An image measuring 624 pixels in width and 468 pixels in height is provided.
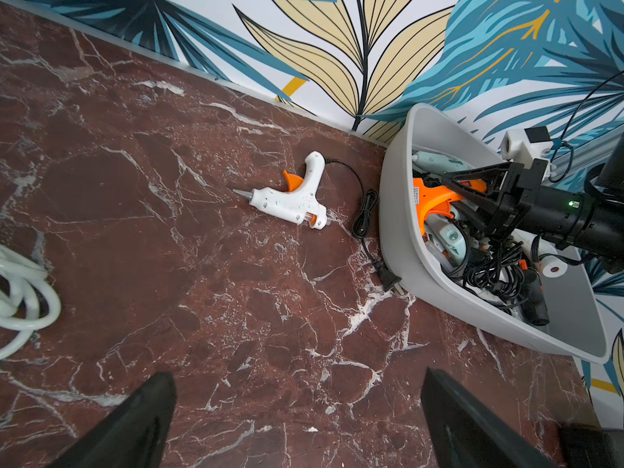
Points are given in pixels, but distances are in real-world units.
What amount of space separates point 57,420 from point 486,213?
1.626 ft

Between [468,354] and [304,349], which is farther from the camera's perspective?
[468,354]

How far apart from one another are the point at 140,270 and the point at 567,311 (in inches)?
28.57

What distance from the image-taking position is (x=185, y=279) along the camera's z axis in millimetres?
257

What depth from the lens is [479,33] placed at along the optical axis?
0.391m

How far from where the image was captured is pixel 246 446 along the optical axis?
235 millimetres

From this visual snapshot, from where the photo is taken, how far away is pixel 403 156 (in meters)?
0.383

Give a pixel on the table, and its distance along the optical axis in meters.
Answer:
(127, 243), 0.242 meters

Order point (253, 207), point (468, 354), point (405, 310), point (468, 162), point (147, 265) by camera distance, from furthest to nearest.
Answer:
point (468, 162)
point (468, 354)
point (405, 310)
point (253, 207)
point (147, 265)

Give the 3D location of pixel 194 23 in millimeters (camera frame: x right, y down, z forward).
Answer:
(-155, -257, 333)

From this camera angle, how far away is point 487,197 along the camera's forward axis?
1.144 ft

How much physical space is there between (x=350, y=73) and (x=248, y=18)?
16.8 cm

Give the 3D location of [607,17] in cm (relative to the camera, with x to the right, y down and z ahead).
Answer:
(41.6, -28.8, 39.2)

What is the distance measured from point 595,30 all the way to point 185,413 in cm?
70.1

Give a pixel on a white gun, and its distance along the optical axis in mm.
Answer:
(289, 198), 331 mm

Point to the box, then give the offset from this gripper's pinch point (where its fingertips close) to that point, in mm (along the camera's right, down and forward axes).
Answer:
(398, 227), offset (120, -58, 263)

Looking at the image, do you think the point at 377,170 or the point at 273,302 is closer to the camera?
the point at 273,302

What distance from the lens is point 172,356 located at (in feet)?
0.753

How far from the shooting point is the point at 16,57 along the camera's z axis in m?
0.249

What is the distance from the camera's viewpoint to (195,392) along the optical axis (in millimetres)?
230

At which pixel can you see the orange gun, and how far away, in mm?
[433,198], 396 mm
